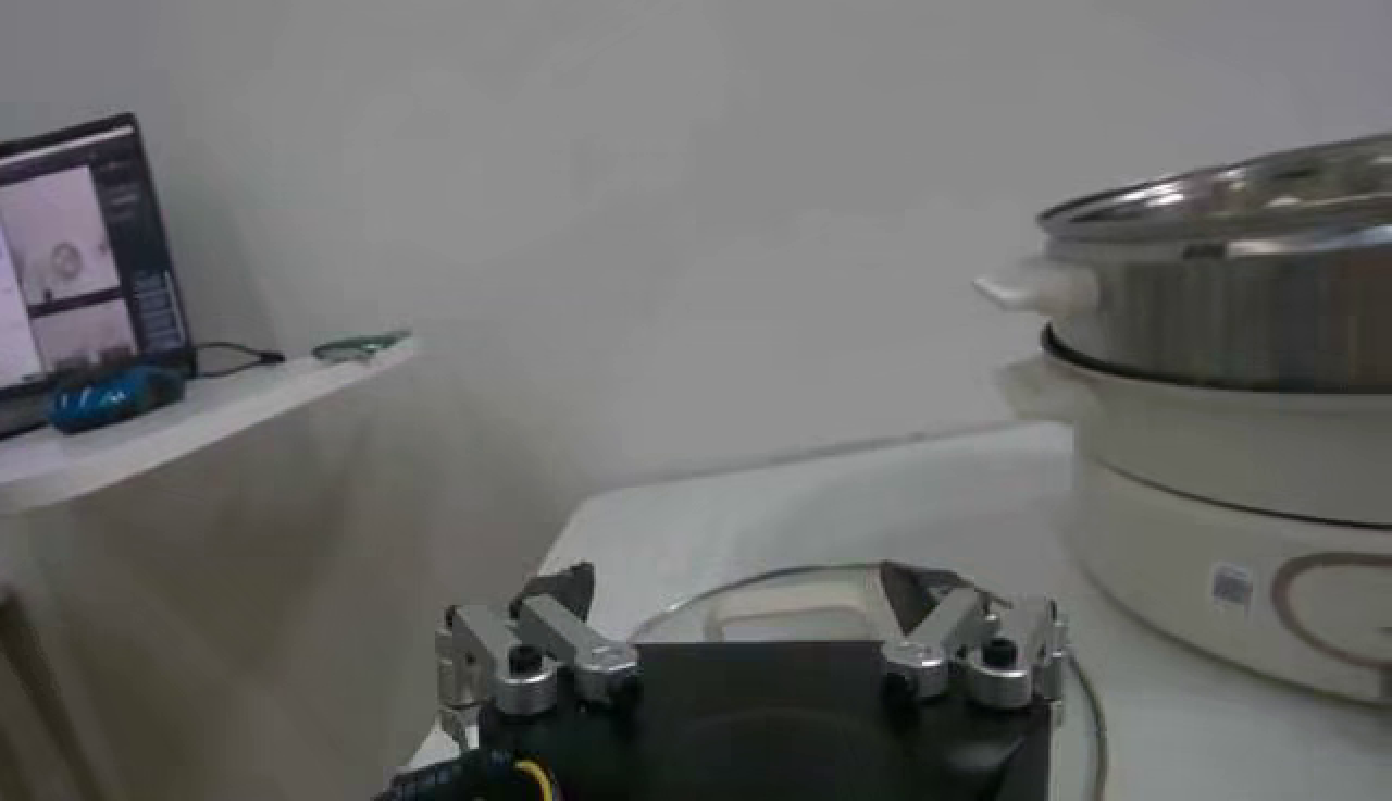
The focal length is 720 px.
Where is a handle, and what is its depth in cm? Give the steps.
Position in the image: (1047, 288)
Edge pixels: (980, 277), (1098, 295)
Span in pixels = √((1098 - 980)² + (295 - 277)²) = 119 px
Physical span ≈ 6.4 cm
Depth = focal length · physical span / span in pixels = 720 · 6.4 / 119 = 38.7 cm
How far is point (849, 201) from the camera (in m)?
0.67
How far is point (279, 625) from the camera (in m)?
0.87
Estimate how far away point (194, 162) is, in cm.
73.6
